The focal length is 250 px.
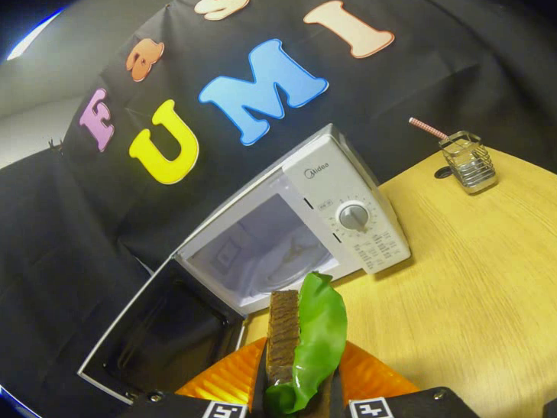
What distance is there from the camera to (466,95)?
1.560 ft

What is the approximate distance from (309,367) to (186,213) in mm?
957

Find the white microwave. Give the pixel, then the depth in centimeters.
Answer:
[353,199], 32.4 centimeters

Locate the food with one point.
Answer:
(303,345)

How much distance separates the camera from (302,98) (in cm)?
70.2

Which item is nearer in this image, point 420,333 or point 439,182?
point 420,333

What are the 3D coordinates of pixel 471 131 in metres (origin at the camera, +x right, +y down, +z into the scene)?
(0.527, -0.278, 0.517)

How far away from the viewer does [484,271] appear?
227 millimetres

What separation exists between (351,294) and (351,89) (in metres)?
0.641

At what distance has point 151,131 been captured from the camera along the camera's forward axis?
2.849 ft

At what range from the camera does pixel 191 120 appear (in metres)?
0.814

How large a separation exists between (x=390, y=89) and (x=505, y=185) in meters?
0.443

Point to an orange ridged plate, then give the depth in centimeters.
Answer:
[372,379], 7.6 centimeters

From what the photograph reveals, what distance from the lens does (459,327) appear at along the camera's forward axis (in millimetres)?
183

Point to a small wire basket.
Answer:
(470, 161)

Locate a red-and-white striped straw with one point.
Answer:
[428, 128]

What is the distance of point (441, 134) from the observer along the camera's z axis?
43.3cm

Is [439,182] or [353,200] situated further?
[439,182]

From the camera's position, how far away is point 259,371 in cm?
8.8

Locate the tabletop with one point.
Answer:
(513, 283)

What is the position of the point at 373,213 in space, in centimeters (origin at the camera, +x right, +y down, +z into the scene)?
(12.9, 0.5, 32.6)

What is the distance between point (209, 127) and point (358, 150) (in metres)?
0.501

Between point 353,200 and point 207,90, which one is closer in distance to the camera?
point 353,200
